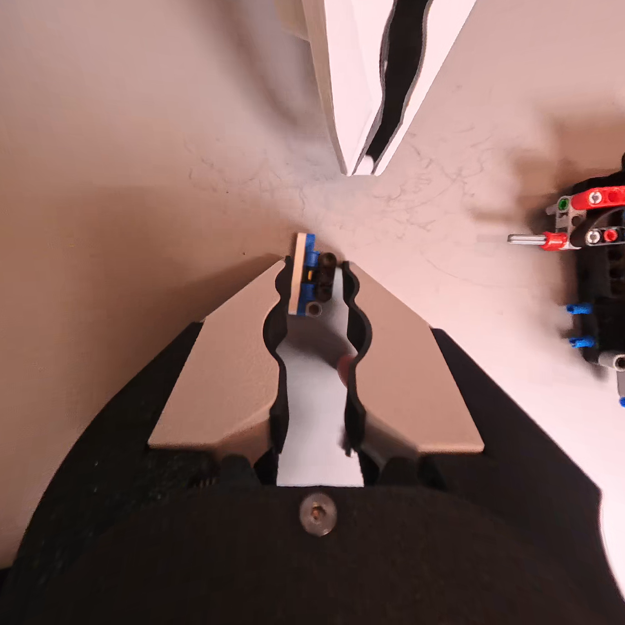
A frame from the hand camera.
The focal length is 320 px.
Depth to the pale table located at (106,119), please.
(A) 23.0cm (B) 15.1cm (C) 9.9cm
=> (B)
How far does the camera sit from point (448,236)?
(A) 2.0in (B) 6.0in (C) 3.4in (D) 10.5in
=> (B)
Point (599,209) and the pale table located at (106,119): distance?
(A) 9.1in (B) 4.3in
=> (A)
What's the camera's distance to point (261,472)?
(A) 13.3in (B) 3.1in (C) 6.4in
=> (C)
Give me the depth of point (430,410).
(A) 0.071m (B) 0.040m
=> (A)
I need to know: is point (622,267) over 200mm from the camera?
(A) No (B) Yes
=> (A)
